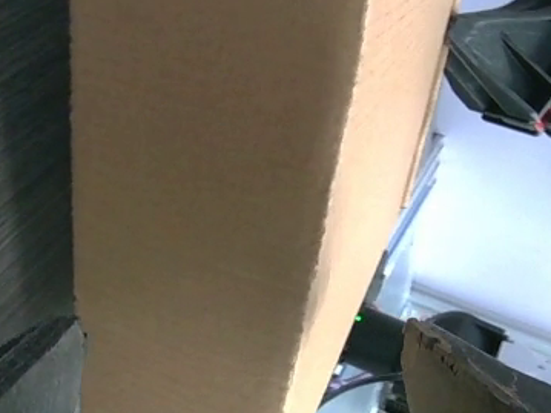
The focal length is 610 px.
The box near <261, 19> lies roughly 7.1 cm from the fingertips.
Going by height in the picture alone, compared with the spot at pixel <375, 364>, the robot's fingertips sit higher.
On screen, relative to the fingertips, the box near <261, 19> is higher.
